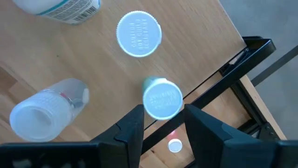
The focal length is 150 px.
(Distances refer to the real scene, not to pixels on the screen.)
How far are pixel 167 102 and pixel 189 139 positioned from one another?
0.089ft

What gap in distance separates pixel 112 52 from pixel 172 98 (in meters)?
0.082

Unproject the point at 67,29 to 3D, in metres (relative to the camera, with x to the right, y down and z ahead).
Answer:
(-0.079, -0.052, 0.140)

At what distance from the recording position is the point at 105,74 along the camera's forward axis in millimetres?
154

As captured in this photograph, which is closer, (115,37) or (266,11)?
(115,37)

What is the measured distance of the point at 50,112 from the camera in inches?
3.77

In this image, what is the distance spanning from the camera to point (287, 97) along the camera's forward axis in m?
1.344

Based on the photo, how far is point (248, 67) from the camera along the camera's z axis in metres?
0.130

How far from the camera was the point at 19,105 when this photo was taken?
0.093m

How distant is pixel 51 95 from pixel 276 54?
1.575m

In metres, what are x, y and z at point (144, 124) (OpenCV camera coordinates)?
(-0.008, 0.045, 0.171)

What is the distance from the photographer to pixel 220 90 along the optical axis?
0.436ft

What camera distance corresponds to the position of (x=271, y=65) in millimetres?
1243

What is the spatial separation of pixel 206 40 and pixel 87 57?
0.395 feet

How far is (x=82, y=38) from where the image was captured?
0.143m

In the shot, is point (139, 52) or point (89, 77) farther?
point (89, 77)

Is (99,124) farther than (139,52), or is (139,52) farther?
(99,124)

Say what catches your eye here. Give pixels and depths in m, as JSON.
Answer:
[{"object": "white-capped bottle", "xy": [138, 34], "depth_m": 0.088}, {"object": "red-orange bottle", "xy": [175, 146], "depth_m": 0.289}, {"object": "green-tinted bottle", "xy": [162, 99], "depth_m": 0.100}]
